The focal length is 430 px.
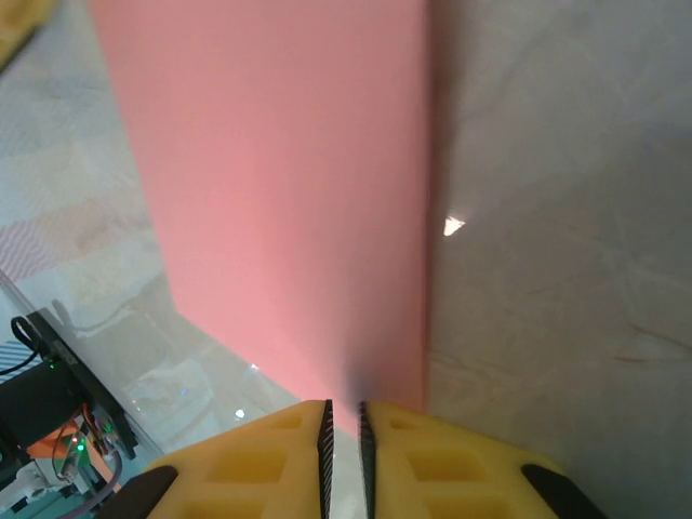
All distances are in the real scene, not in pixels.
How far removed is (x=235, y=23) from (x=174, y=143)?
0.128 ft

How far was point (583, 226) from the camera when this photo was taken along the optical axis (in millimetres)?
47

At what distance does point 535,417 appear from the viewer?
0.206ft

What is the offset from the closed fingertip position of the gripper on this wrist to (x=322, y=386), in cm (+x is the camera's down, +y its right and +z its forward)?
(-0.4, -0.6, 1.1)

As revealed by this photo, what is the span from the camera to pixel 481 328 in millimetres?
62

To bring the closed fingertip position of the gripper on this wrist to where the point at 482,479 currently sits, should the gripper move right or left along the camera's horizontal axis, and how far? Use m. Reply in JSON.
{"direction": "right", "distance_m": 0.019}

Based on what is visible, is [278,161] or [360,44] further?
[278,161]

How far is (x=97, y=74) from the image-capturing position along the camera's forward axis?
0.363ft

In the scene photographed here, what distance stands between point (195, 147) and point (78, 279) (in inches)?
7.45

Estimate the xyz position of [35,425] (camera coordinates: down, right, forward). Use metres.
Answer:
(0.143, -0.266, 0.366)

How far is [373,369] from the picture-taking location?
0.282 feet

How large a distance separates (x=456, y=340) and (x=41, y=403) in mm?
430

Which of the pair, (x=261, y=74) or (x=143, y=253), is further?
(x=143, y=253)

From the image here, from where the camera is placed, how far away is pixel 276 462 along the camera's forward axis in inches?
2.67

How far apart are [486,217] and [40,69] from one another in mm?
153

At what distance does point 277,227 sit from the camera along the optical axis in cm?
8.8

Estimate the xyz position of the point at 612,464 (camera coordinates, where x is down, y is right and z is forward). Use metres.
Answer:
(0.028, 0.037, 0.057)

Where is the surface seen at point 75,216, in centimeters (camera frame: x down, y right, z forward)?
(-1.9, -11.7, 18.5)

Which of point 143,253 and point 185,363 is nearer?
point 143,253

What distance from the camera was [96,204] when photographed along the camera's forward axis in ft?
0.519

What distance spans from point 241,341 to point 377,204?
77mm

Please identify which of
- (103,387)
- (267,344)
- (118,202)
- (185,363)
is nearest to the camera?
(267,344)

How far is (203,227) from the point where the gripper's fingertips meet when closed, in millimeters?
59

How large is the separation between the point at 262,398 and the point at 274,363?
0.92 inches

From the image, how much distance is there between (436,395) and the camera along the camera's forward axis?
0.076 metres

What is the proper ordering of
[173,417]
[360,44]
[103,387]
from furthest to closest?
[103,387]
[173,417]
[360,44]

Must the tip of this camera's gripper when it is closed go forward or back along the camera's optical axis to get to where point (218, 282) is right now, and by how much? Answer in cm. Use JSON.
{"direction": "forward", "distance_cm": 2.5}
